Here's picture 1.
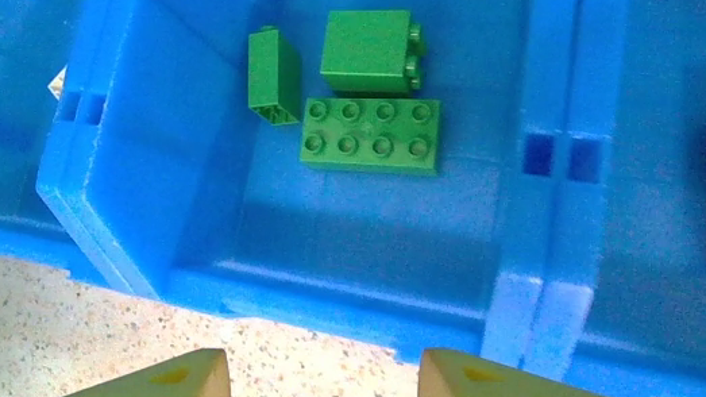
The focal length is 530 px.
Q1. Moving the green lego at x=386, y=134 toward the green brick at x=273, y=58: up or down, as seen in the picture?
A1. up

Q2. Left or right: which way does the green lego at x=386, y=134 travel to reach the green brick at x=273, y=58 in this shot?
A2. left

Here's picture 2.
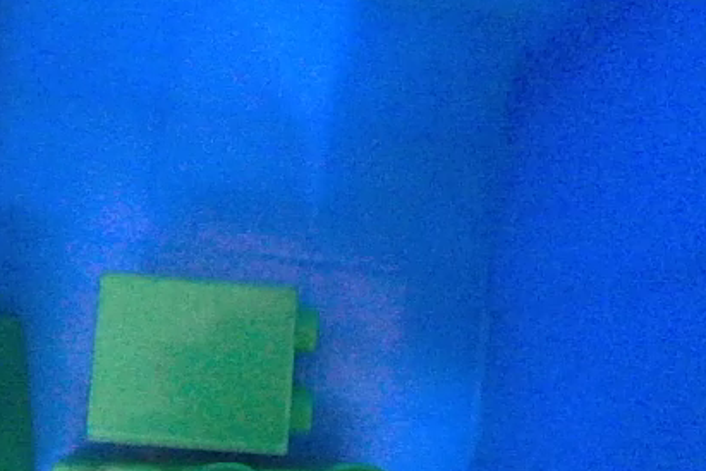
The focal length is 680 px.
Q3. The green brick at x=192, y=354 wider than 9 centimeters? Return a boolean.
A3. false

